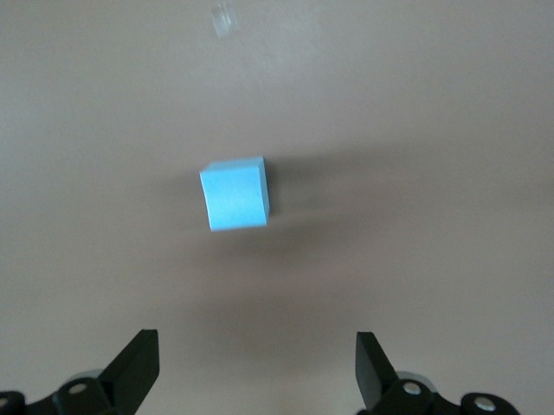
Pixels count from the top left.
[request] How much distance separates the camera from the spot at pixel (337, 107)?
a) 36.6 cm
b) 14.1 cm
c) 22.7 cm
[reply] a
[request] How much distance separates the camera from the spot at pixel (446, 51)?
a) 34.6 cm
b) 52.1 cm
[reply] a
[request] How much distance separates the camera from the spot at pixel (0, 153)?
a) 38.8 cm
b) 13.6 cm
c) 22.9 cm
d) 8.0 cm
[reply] a
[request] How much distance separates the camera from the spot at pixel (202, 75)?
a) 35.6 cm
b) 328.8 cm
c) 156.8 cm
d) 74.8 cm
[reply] a
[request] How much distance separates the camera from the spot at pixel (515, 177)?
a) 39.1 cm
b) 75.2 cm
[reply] a
